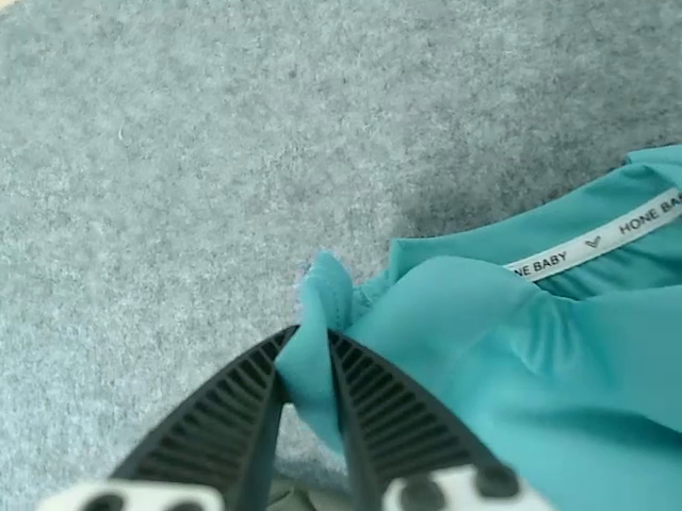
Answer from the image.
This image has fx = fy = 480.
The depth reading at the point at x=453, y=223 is 8.2 in.
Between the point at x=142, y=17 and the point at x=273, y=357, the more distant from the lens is the point at x=142, y=17.
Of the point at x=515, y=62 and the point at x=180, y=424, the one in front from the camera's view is the point at x=180, y=424.
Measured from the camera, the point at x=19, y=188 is 12.2 in away.
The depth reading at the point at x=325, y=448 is 8.5 in.
